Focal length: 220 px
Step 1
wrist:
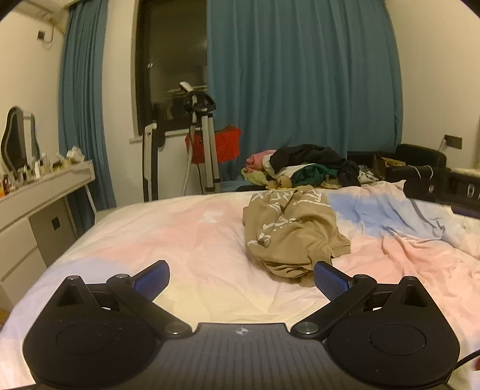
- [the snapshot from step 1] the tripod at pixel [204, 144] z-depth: 3.8 feet
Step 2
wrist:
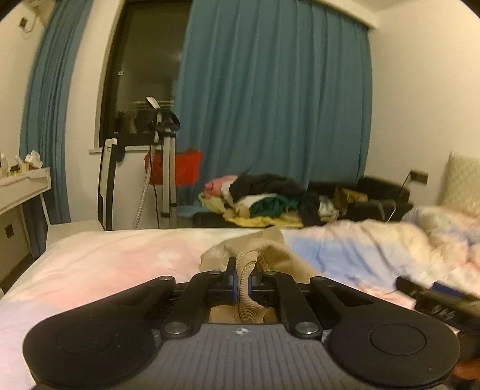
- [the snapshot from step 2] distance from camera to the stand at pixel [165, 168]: 3.5 feet
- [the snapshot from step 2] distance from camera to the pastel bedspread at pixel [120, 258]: 1.5 feet
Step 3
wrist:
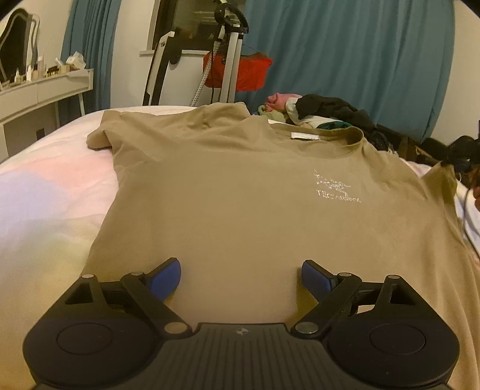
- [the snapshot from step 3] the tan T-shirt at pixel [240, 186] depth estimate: 0.8 feet
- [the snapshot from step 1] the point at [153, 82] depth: 5.5 feet
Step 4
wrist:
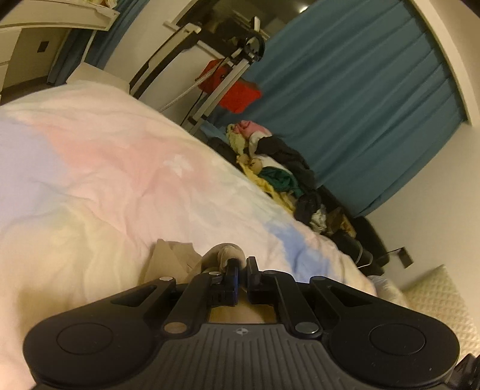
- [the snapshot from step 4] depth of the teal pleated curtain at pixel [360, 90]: 4.5 feet
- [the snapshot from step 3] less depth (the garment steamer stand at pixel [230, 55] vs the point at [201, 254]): the point at [201, 254]
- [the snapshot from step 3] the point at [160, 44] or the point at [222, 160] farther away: the point at [160, 44]
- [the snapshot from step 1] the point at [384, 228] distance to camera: 1.6 feet
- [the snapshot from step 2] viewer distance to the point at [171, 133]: 3.4 feet
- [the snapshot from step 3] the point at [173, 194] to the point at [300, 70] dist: 4.8 feet
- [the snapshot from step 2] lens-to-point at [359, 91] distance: 5.7 feet
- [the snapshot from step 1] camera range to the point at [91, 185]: 5.4 feet
